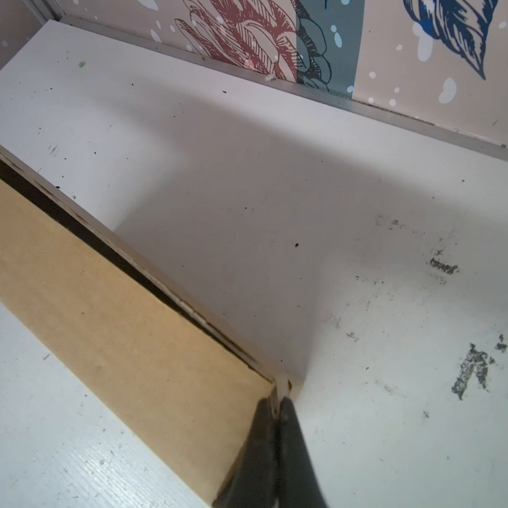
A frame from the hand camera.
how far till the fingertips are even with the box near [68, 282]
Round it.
About 7 cm.
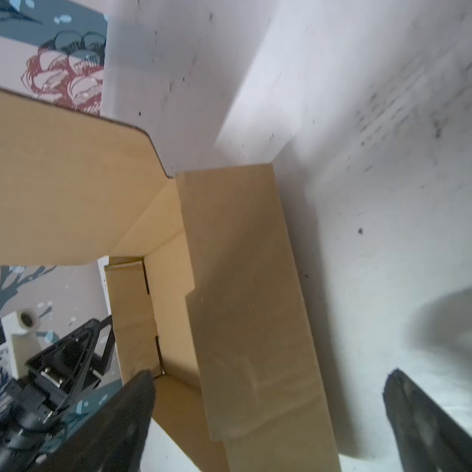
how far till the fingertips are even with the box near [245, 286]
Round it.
About 3 cm.
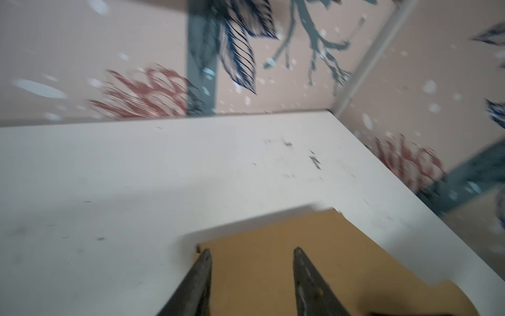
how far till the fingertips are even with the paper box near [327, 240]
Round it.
About 15 cm.
